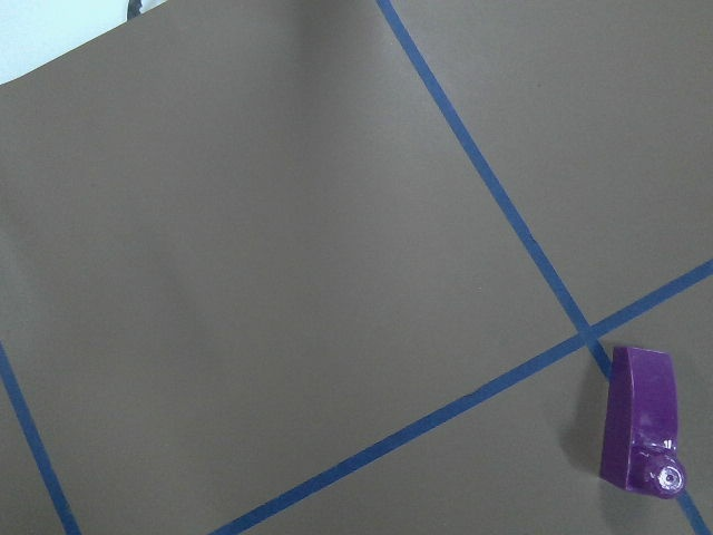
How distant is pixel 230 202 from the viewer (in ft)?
1.349

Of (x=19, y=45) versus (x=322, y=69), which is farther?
(x=19, y=45)

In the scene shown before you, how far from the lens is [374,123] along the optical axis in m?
0.417

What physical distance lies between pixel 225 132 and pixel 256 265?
4.48 inches

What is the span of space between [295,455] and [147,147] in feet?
0.884

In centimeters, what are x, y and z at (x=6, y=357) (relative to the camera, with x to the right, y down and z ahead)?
(-27.1, 6.7, 39.8)

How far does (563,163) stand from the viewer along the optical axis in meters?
0.407

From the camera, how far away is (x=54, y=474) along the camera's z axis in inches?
15.11

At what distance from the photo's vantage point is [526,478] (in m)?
0.372

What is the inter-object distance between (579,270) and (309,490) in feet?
0.852

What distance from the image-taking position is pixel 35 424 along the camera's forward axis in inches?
15.37

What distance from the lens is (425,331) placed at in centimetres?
39.1

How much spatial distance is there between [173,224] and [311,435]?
0.640 feet

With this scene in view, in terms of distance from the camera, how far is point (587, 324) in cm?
38.7

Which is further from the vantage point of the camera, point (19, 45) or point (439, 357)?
point (19, 45)

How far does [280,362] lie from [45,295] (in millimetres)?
193

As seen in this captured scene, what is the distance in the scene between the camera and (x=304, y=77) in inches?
16.74

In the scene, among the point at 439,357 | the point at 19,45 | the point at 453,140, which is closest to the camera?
the point at 439,357

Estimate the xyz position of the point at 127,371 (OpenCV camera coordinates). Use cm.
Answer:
(-17.4, 7.7, 39.4)

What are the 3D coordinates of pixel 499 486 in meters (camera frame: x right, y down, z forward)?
(0.102, 0.155, 0.372)

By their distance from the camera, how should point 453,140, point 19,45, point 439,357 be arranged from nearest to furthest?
point 439,357 → point 453,140 → point 19,45

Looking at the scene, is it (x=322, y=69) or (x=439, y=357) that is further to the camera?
(x=322, y=69)

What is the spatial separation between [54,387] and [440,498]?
0.301m
